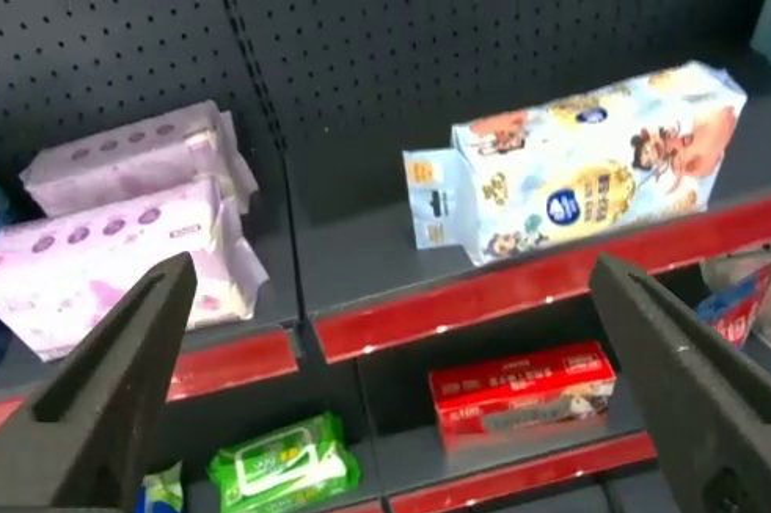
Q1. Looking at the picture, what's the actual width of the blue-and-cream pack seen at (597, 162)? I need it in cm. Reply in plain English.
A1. The breadth of the blue-and-cream pack seen at (597, 162) is about 11.3cm.

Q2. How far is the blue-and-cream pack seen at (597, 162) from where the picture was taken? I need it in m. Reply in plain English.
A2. The blue-and-cream pack seen at (597, 162) has a depth from the camera of 0.385m.

